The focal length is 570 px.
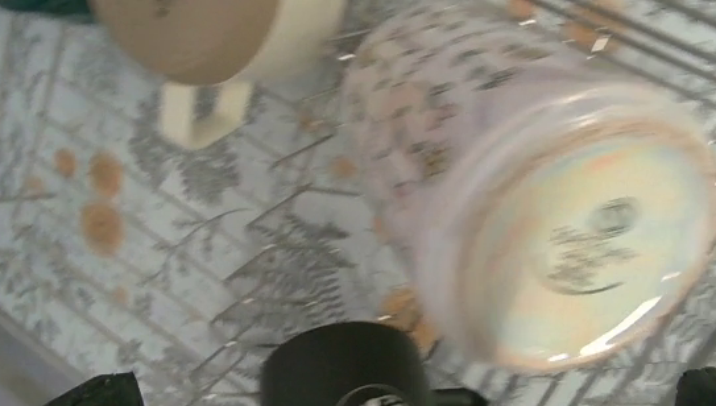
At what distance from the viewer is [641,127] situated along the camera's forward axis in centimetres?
12.5

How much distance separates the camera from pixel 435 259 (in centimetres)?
13.4

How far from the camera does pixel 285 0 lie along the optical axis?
0.769 ft

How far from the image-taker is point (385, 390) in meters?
0.24

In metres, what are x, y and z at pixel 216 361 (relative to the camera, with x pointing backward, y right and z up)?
(-0.402, -0.097, -0.110)

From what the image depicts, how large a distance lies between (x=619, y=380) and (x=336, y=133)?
0.21 meters

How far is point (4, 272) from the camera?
0.47 metres

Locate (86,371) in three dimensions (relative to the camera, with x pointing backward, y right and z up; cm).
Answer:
(-45.7, -21.1, -13.1)

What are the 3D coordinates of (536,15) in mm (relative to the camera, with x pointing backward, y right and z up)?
(-280, 90, 94)

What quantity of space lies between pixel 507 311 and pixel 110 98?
0.34 metres

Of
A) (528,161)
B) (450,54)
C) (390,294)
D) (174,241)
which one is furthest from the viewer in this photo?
(174,241)

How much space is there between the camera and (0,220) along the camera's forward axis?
46.5cm

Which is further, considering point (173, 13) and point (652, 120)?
point (173, 13)

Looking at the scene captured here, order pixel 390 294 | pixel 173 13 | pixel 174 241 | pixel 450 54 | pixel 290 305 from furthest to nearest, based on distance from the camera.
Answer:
pixel 174 241
pixel 290 305
pixel 390 294
pixel 173 13
pixel 450 54

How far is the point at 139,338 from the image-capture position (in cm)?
42.8

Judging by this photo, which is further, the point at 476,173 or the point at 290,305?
the point at 290,305

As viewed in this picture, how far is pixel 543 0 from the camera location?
277 millimetres

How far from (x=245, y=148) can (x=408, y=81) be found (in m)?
0.21

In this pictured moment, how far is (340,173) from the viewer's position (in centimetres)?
33.9

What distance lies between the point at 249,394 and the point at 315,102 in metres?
0.20

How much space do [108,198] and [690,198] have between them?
0.38 m

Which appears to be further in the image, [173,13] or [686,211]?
[173,13]

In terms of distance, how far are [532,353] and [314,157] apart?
8.60 inches
